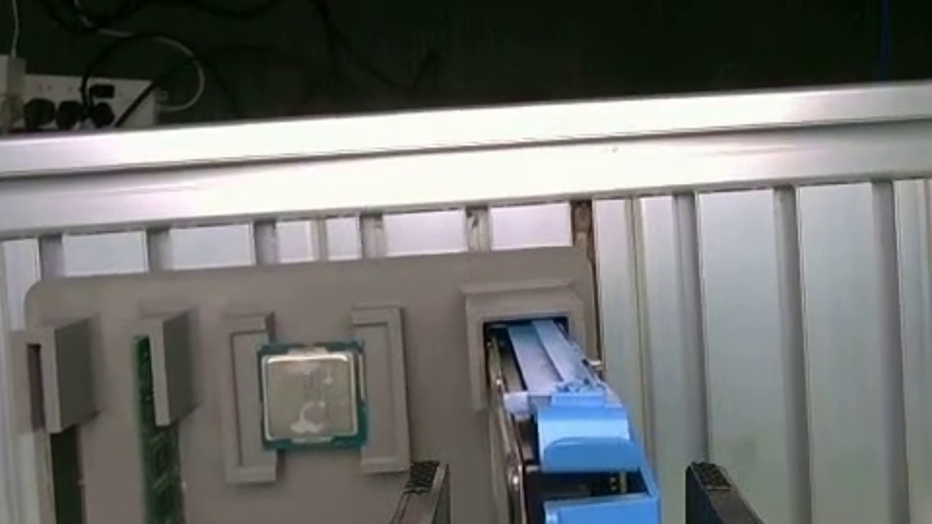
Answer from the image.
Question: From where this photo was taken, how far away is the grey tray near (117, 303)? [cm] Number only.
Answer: 27.5

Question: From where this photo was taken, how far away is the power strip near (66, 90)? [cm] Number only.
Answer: 108.6

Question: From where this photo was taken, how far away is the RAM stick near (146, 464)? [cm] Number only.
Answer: 25.2

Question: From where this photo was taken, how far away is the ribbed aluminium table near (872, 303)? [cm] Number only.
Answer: 30.0

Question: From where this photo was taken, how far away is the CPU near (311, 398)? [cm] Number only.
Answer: 26.8

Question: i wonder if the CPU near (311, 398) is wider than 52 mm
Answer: no

